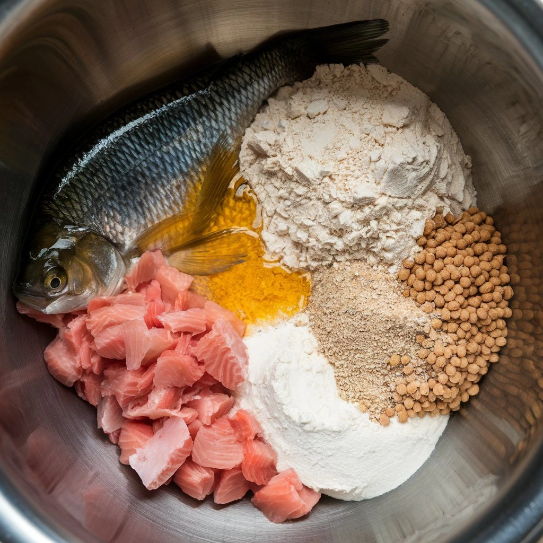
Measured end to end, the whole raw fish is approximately 10.2 inches.
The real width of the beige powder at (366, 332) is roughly 2.4 inches.
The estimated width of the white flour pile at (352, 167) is 4.7 inches.
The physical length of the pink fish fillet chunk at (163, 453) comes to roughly 1.5 inches.
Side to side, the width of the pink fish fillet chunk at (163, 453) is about 0.9 inches.
